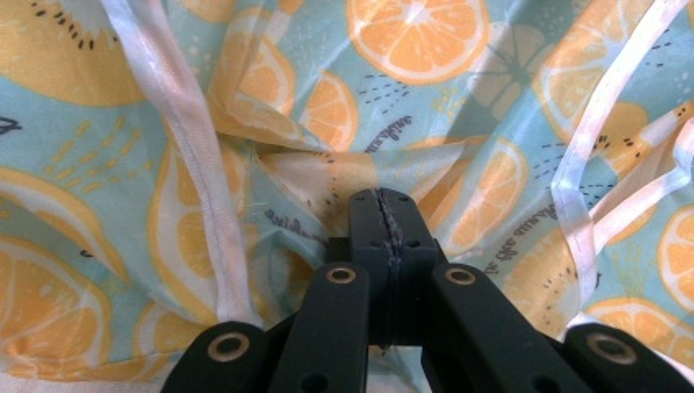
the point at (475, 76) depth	12 cm
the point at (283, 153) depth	9 cm
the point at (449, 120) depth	12 cm
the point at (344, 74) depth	12 cm
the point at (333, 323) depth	6 cm
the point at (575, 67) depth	11 cm
